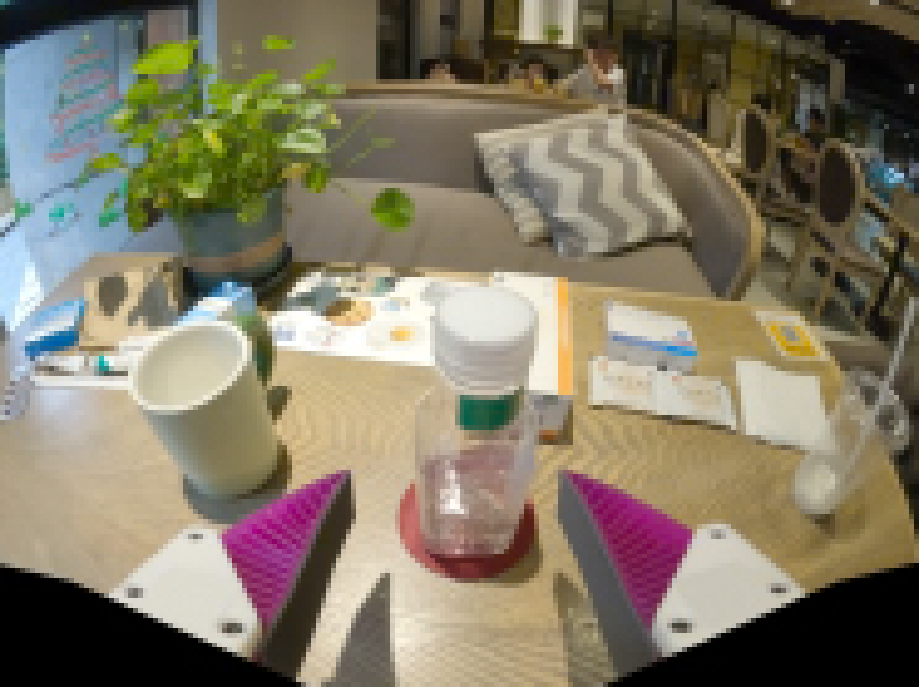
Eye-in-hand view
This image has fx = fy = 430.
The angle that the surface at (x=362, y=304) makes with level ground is 0°.
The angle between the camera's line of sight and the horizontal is 39°.
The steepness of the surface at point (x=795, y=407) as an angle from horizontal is 1°.
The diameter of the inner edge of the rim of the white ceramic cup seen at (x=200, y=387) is 8 cm.
